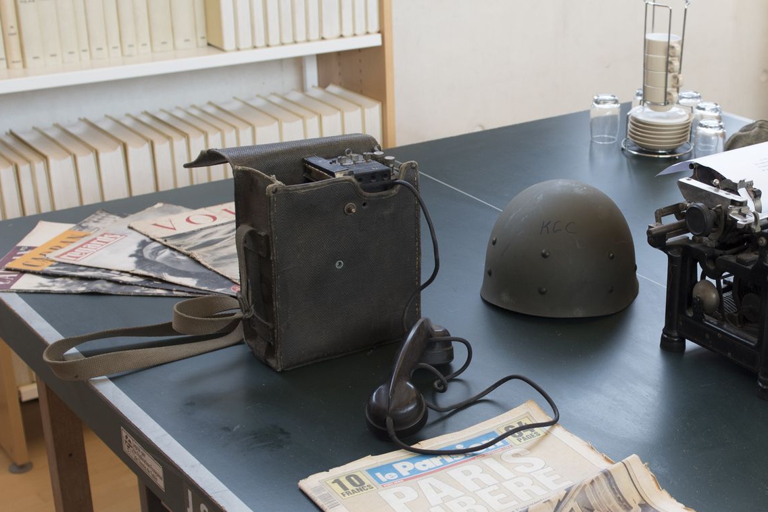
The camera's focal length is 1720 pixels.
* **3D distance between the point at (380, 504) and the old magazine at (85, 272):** 2 ft
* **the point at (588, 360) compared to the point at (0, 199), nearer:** the point at (588, 360)
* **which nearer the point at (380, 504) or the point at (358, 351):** the point at (380, 504)
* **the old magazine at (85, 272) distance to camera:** 8 ft
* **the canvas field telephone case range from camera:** 7 ft
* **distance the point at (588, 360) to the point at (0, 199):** 5 ft
